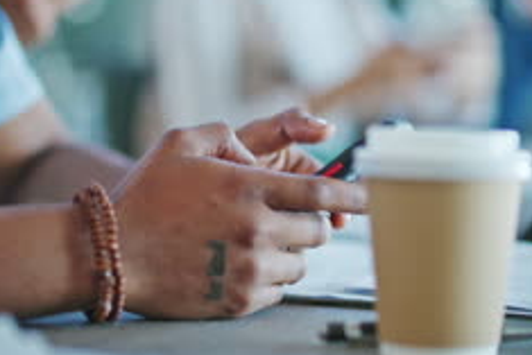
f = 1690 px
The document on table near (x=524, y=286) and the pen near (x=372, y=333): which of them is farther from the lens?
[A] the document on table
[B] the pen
A
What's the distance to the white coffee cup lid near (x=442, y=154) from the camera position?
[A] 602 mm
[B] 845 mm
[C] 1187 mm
B
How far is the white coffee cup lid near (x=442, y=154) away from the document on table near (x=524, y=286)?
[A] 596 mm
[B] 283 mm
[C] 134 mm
B
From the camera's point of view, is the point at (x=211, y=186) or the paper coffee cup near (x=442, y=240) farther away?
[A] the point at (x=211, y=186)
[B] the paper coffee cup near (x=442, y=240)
A
